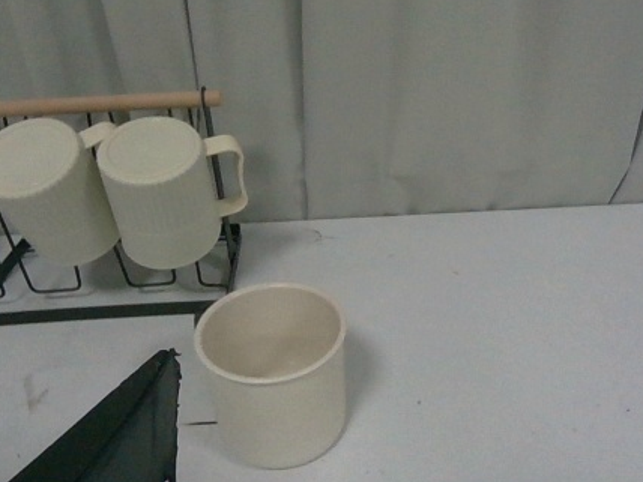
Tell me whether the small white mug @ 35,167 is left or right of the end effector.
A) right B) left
B
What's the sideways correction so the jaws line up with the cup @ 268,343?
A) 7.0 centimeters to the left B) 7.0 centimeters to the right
A
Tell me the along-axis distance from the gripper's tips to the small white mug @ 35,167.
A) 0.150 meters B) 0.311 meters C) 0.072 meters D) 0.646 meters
B
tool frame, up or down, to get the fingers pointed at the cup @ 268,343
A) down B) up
A
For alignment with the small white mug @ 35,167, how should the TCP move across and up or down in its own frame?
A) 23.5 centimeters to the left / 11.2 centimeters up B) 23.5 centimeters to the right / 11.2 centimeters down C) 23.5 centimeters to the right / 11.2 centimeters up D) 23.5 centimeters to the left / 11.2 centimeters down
D
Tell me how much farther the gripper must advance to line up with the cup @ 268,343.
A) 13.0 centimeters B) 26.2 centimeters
B
